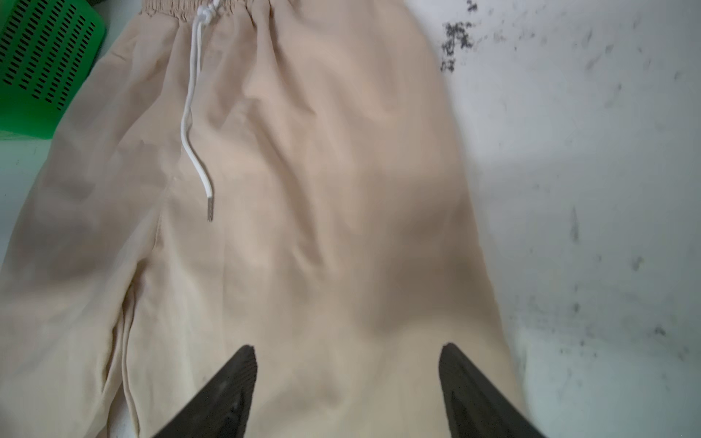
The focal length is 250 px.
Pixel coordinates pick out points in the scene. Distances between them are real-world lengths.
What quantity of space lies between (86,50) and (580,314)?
0.62 metres

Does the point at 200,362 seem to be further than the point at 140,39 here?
No

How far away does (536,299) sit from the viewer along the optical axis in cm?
15.0

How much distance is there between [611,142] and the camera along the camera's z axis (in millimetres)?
157

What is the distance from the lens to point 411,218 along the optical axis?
18.0 cm

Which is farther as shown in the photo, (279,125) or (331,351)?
(279,125)

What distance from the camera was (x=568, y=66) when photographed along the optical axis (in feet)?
0.57

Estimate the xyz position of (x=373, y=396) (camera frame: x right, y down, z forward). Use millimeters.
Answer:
(16, 111, 161)

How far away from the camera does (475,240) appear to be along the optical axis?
0.546 feet

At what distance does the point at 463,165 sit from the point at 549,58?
0.10m

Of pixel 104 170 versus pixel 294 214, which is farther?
pixel 104 170

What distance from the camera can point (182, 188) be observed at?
8.80 inches

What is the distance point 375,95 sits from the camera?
0.21 metres

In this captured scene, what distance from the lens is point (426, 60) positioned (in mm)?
206

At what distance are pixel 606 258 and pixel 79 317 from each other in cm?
39.4

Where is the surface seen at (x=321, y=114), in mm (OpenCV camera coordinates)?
(-25, -83, 216)

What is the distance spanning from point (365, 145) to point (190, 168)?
16.1 centimetres

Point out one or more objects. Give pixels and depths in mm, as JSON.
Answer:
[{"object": "table", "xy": [569, 152], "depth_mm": 163}]
